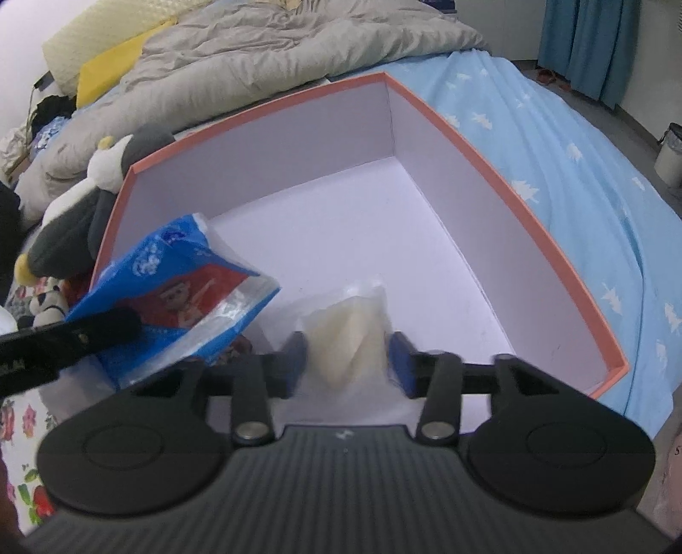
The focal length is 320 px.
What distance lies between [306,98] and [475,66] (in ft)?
1.47

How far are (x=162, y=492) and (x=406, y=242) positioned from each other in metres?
0.29

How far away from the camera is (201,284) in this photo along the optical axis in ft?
0.53

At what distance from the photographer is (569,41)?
3.921 ft

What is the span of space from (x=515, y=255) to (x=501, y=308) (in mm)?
60

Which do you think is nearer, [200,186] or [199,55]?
[200,186]

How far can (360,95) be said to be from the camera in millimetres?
309

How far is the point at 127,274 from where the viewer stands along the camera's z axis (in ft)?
0.44

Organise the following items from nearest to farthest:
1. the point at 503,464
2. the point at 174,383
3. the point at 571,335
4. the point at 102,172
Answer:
the point at 503,464 < the point at 174,383 < the point at 571,335 < the point at 102,172

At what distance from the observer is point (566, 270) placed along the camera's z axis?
0.448 ft

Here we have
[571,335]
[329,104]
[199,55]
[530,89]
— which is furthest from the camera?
[199,55]

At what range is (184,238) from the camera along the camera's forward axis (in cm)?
15.2

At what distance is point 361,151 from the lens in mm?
365

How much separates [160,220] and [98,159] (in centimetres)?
17.1

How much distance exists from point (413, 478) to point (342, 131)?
1.144 ft

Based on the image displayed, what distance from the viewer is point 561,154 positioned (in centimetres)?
34.0

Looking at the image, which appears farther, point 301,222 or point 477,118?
point 477,118

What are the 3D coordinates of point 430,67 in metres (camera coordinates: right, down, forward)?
(0.170, -0.396, 0.528)

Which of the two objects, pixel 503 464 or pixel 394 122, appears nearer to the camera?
pixel 503 464

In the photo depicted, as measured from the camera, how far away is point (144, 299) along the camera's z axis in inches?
5.69

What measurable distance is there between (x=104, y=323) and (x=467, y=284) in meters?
0.27

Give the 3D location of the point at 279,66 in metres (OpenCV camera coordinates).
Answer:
(-0.122, -0.366, 0.492)

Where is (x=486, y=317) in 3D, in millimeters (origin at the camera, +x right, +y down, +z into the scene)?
(118, 44, 245)
